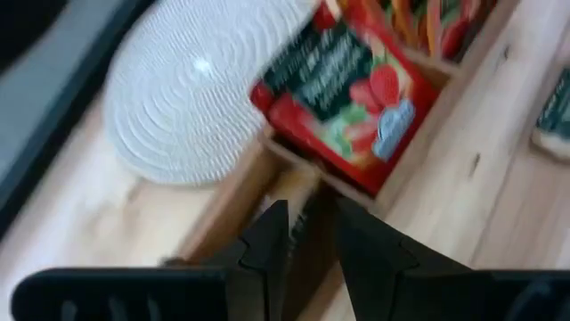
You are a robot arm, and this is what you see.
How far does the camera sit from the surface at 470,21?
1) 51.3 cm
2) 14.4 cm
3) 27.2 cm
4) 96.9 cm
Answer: 2
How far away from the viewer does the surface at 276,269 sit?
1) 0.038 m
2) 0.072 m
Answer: 2
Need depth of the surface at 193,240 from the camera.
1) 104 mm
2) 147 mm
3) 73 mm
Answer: 2
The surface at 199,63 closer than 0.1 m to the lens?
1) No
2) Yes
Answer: 1
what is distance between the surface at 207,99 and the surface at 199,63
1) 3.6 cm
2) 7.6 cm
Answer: 1
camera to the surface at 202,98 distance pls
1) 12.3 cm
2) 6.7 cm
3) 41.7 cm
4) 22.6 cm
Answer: 4
